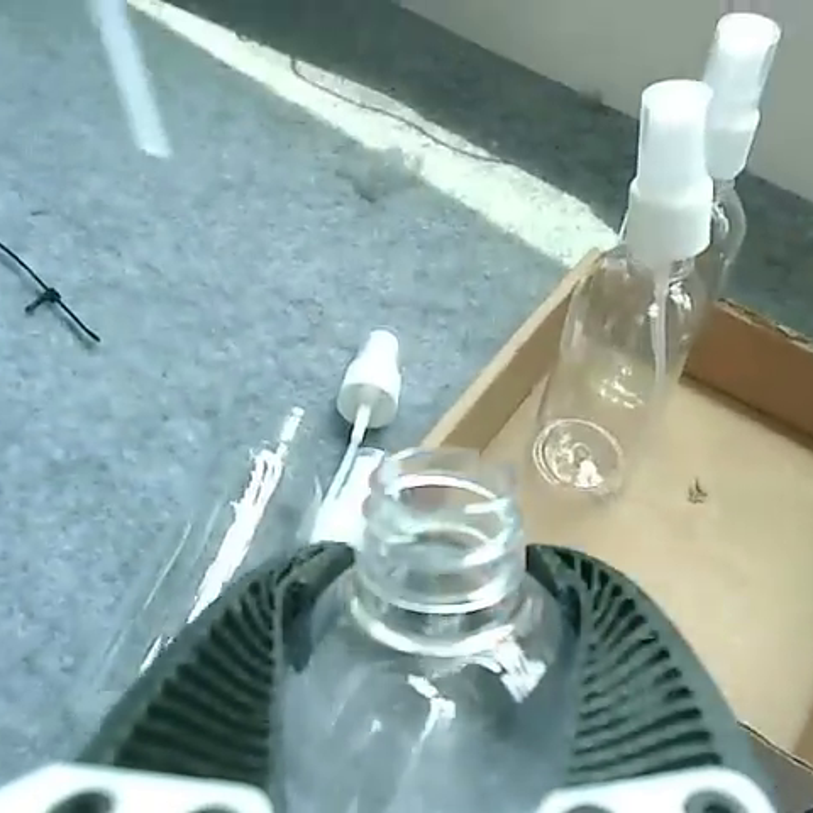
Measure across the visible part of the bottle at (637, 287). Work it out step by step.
True size ≈ 3.5 cm
Endpoints: (591, 271), (703, 310)
Size in the image = sqrt((703 - 591)^2 + (310 - 271)^2) = 119 px
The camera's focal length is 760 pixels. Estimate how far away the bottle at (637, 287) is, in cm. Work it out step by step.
Depth = focal length * true size / size in the image = 760 * 3.5 / 119 = 22.4 cm
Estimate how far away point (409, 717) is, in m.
0.100
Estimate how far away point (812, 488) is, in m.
0.300
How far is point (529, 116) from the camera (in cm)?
45.5
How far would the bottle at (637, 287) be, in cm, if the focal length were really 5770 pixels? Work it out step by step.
Depth = focal length * true size / size in the image = 5770 * 3.5 / 119 = 169.7 cm
